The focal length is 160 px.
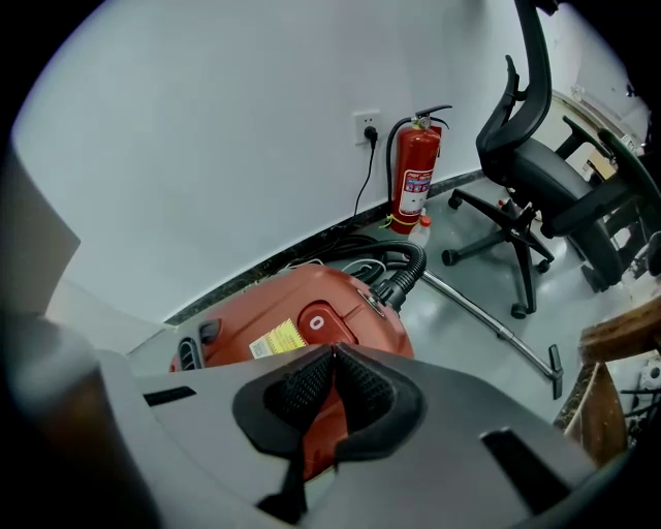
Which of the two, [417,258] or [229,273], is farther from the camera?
[229,273]

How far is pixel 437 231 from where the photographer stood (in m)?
0.663

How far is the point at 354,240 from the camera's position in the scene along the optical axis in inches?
27.82

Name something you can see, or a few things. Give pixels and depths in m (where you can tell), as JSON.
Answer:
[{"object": "office chair", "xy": [536, 169]}, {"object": "yellow label", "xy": [277, 339], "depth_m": 0.130}, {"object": "fire extinguisher", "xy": [415, 185], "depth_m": 0.463}, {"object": "black hose", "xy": [415, 266], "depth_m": 0.318}]

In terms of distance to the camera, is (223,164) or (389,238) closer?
(223,164)

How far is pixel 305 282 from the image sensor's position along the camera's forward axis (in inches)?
6.30

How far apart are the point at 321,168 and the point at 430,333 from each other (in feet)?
2.199

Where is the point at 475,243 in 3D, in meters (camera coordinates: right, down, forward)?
(0.580, -0.089, 0.501)

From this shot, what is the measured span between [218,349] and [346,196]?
583mm

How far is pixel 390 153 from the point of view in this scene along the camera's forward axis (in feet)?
1.504

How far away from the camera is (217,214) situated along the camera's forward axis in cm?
40.4

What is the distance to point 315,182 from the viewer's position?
469mm

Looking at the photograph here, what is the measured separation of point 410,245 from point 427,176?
0.870 feet

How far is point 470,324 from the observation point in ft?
1.505

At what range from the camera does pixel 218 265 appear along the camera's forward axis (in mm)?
542

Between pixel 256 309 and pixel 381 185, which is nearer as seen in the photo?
pixel 256 309

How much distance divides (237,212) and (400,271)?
1.614 feet

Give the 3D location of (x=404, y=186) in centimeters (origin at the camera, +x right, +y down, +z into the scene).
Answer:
(25.1, -27.7, 48.7)
